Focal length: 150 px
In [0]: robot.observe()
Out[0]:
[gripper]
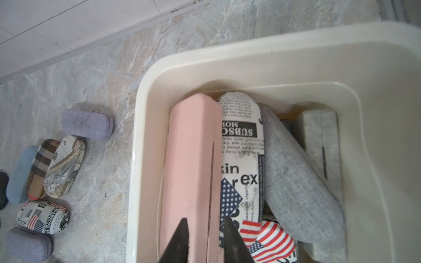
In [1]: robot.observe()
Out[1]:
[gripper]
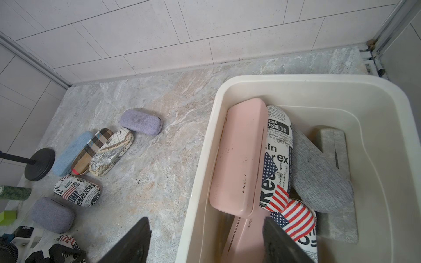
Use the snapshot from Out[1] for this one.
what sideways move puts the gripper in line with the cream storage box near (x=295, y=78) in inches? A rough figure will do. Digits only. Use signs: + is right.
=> 5
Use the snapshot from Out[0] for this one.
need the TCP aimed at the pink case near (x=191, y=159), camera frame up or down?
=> up
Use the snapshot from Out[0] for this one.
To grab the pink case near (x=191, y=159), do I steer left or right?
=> left
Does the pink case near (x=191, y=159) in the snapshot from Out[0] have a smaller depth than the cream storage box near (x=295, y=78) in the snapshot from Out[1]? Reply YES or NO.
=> YES.
